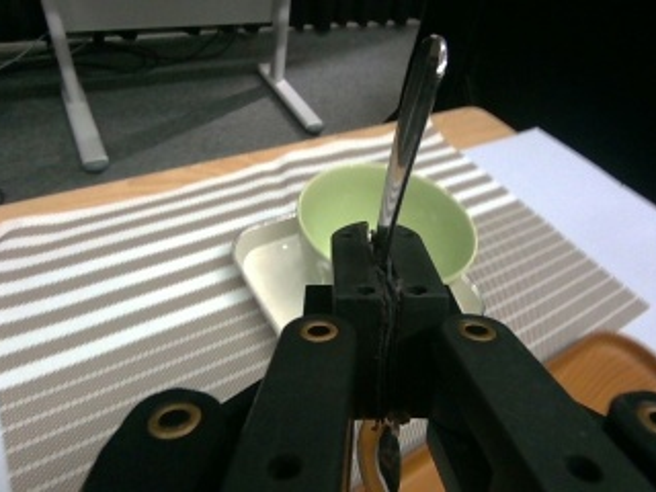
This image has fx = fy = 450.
**is the spot at pixel (611, 201) nearer to camera compared to the spot at pixel (326, 458)
Return a boolean.**
False

**For the log: distance between the spot at pixel (497, 333) and the spot at pixel (95, 44) (millimeters)?**
2152 mm.

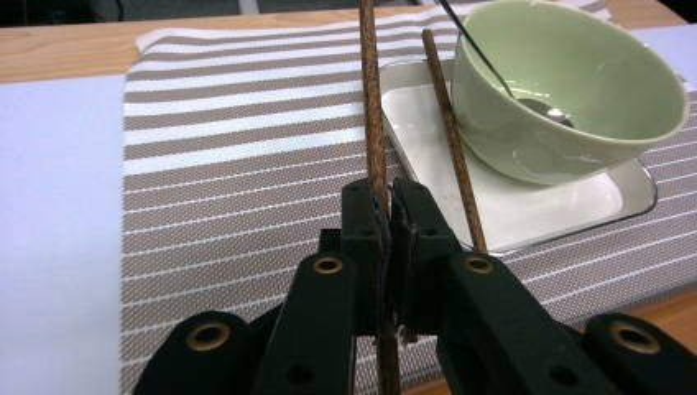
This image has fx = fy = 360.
**is the spot at pixel (446, 259) nearer to camera compared to the spot at pixel (592, 92)
Return a boolean.**
True

**For the log: distance between the spot at pixel (446, 259) and the spot at pixel (350, 32) (millimeters)?**
276 mm.

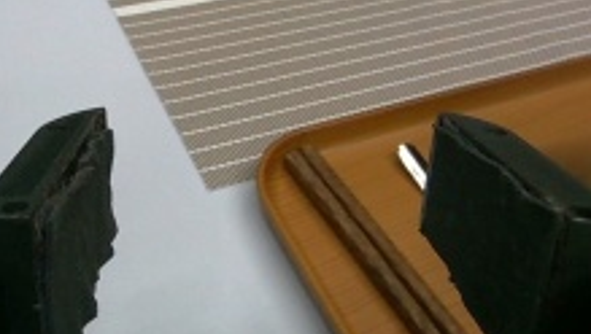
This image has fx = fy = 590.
**is the spot at pixel (28, 82) nearer to camera compared to the spot at pixel (425, 300)
Return a boolean.**
False

**For the log: distance between the spot at pixel (578, 246) and the spot at pixel (36, 28) (millimeters)?**
319 mm.

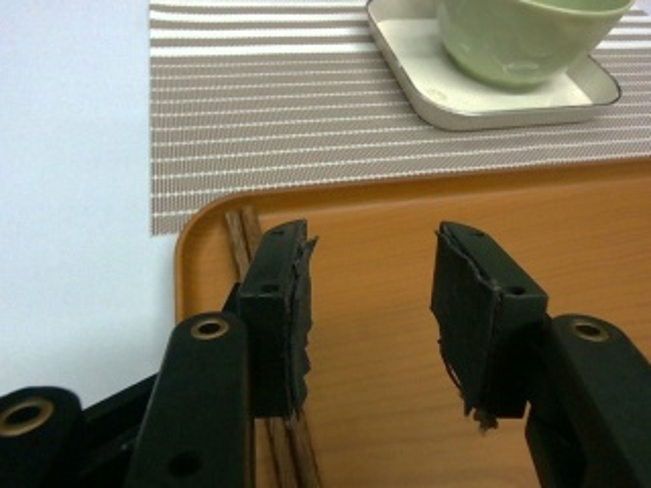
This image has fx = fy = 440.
**is the spot at pixel (320, 403) nearer to camera compared to the spot at pixel (94, 436)
Return a boolean.**
False

**For the log: distance between the spot at pixel (605, 226) and the spot at pixel (88, 397) (millimeters)?**
253 mm.

